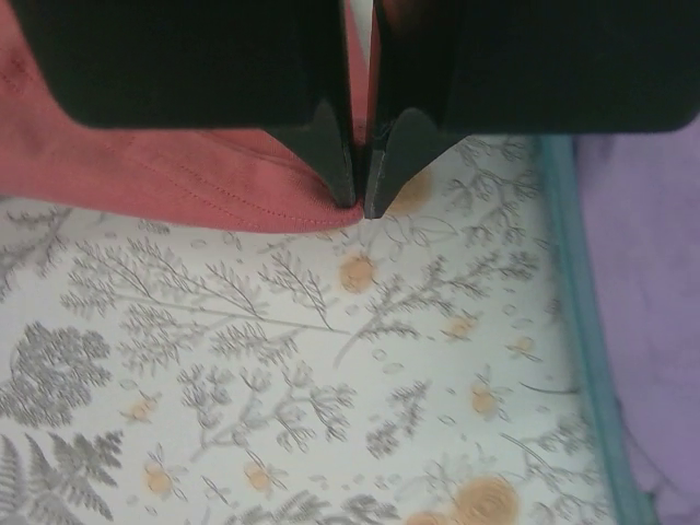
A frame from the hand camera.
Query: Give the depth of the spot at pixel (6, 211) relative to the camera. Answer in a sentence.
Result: I'd estimate 8.9 inches.
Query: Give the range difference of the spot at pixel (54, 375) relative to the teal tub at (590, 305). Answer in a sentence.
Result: It's 1.8 inches farther away.
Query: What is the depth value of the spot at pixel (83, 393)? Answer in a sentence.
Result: The depth is 9.4 inches.
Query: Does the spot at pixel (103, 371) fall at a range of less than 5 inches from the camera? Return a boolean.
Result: False
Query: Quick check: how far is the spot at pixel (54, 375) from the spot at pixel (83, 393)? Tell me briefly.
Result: Looks like 0.7 inches.
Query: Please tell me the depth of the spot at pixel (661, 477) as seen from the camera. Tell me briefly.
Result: Close to 8.7 inches.
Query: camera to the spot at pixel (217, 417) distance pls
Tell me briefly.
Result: Close to 9.5 inches.
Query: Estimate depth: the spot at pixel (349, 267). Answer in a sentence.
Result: It's 9.4 inches away.
